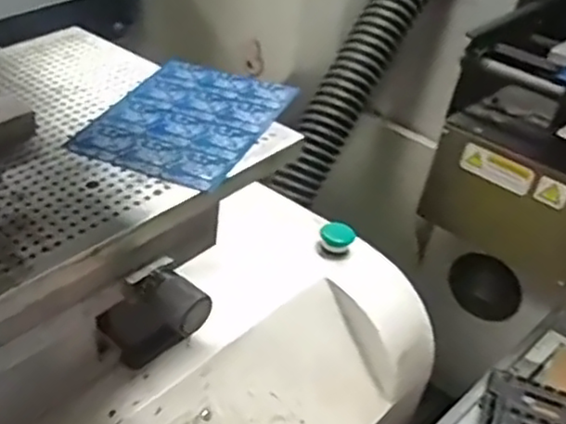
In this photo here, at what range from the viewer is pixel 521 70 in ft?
3.216

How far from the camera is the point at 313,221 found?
79.8cm

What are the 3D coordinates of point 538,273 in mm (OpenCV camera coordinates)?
(366, 97, 1047)

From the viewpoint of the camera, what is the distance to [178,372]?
0.586m

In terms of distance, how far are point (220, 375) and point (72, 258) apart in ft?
0.806

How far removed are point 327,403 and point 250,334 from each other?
0.404ft

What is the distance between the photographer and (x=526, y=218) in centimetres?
100.8

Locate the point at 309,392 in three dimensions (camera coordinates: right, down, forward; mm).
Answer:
(24, 189, 674)

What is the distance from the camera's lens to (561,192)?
95.3 centimetres

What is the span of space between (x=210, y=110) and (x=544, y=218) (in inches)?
23.17

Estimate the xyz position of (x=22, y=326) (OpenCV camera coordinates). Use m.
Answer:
(-0.168, 0.073, 0.393)

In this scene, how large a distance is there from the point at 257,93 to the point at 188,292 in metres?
0.239

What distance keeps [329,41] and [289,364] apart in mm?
570

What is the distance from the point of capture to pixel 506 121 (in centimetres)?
104.7

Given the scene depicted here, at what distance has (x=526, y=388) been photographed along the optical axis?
85.9cm

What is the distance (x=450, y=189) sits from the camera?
1.062m

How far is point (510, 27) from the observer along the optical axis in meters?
1.084
